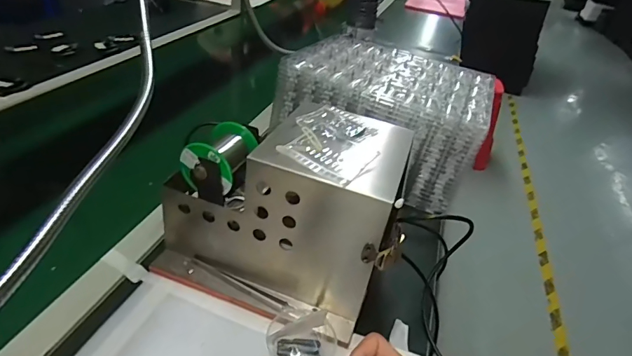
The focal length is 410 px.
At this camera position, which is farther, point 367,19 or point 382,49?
point 367,19

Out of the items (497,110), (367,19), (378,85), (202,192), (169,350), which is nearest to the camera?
(169,350)

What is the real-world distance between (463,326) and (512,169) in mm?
1114

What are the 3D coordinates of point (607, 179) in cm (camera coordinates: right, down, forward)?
(163.9, 0.6, 231.6)

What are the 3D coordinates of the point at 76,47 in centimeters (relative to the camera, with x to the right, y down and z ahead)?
(-60.2, -32.8, 103.4)

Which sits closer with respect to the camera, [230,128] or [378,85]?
[230,128]

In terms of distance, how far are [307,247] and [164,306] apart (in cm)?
21.0

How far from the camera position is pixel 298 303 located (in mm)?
457

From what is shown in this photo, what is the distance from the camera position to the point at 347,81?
0.636m

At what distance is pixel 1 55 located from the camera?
95.6cm

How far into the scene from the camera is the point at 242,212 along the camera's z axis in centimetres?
42.8

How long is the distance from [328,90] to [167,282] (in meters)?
0.356

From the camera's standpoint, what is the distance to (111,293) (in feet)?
1.501

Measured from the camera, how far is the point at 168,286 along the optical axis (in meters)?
0.466

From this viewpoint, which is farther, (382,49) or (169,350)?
(382,49)

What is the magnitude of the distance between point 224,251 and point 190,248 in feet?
0.166

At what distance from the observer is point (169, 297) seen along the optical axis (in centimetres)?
45.6

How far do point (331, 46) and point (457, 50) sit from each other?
90.2cm

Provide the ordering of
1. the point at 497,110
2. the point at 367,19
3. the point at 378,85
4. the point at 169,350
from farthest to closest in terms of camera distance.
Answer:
the point at 497,110, the point at 367,19, the point at 378,85, the point at 169,350

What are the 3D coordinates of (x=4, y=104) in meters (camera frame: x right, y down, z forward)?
(-0.598, -0.141, 0.792)

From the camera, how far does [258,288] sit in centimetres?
45.8

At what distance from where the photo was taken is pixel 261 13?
2.554 m

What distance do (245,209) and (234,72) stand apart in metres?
1.372
